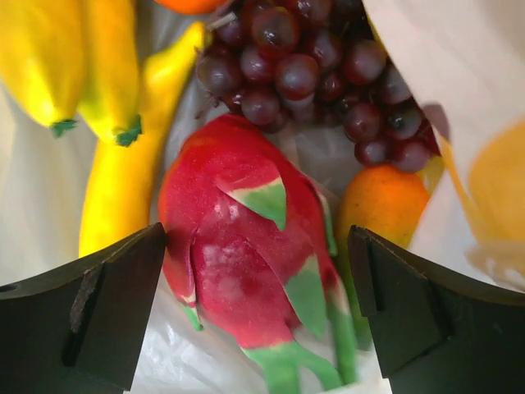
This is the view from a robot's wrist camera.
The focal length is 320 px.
### Ranked by vertical place in the image, with rank 1 nearest the top edge, which of the dragon fruit at (248,268) or the orange fruit at (385,199) has the lower-numbered rank?
the orange fruit

### Suppose someone pokes the orange fruit at (385,199) so it slides right in the picture; does it go toward the centre or away from the centre of the frame?
away from the centre

### Which side of the dragon fruit at (248,268), right or left in the camera view, faces away from the yellow fruit at (117,203)?
right

### When swapping the yellow fruit at (117,203) and the orange fruit at (385,199), which object travels toward the left of the frame: the orange fruit at (385,199) or the yellow fruit at (117,203)?
the orange fruit

